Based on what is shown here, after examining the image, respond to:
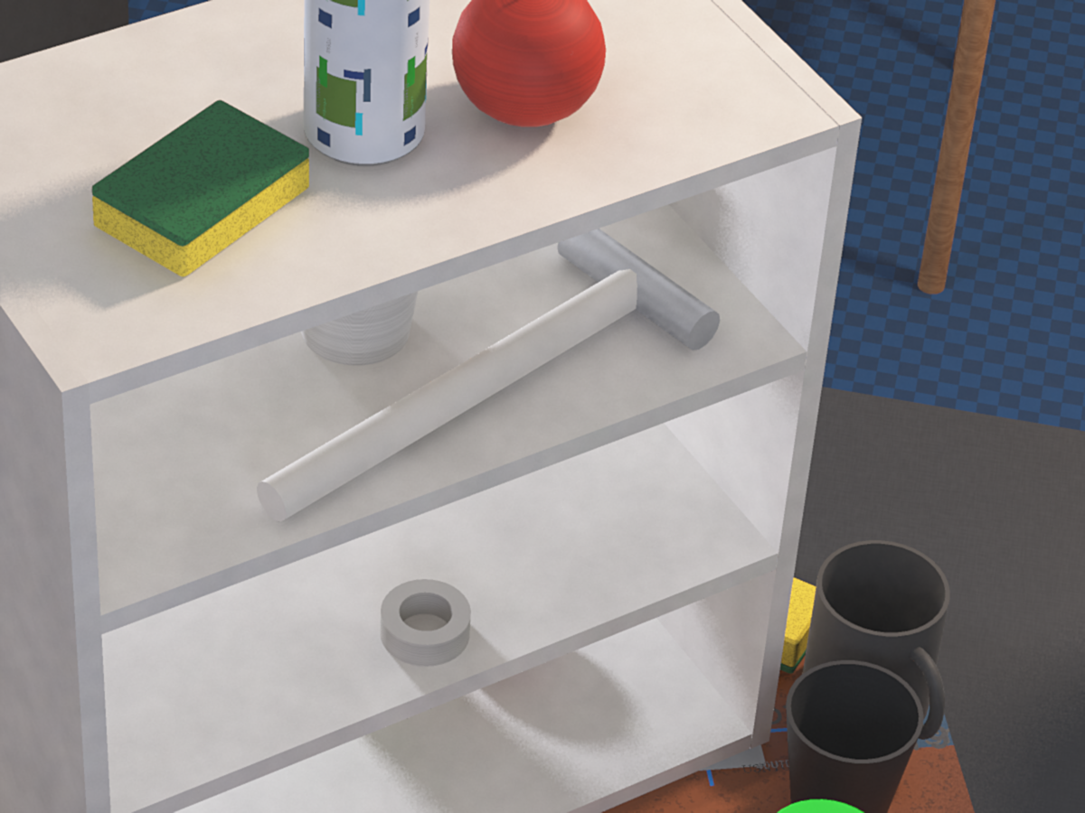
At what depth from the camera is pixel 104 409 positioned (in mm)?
1927

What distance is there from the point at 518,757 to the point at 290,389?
0.369 metres

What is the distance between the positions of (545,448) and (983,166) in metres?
1.831

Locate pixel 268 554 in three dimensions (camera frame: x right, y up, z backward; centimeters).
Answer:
(-14.9, -8.1, -185.2)

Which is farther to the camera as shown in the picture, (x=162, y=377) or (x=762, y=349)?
(x=762, y=349)

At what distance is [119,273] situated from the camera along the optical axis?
1757 mm

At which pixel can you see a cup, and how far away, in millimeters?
(851, 734), 2196 millimeters

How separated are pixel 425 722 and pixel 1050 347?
1.401m

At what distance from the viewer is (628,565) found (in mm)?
2095

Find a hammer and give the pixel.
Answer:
(499,368)

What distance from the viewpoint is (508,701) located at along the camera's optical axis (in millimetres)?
2234

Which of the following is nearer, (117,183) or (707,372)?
(117,183)

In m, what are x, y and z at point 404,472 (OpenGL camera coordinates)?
(-0.077, -0.037, -1.902)

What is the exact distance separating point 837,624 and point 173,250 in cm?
62.0

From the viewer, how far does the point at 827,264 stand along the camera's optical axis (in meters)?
1.952

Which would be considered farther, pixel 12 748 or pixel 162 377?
pixel 12 748

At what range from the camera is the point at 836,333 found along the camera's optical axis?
11.339 ft

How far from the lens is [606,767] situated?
2.197 meters

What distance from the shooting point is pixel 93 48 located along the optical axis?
1.895m
